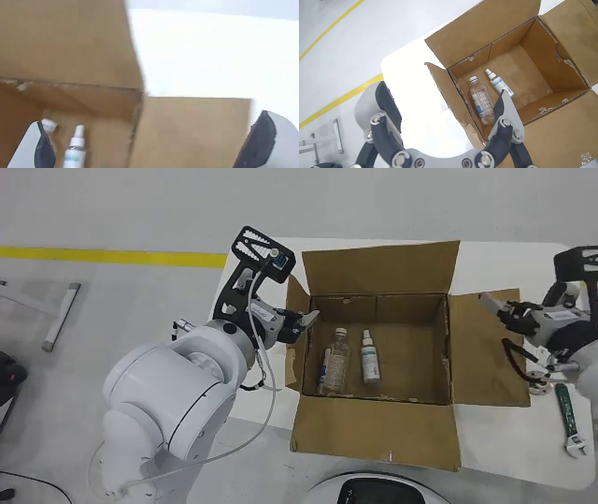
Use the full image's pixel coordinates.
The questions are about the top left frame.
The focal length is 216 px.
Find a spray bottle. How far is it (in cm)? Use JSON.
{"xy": [73, 164], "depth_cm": 40.7}
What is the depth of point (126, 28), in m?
0.202
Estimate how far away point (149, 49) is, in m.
0.461
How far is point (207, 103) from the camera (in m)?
0.225
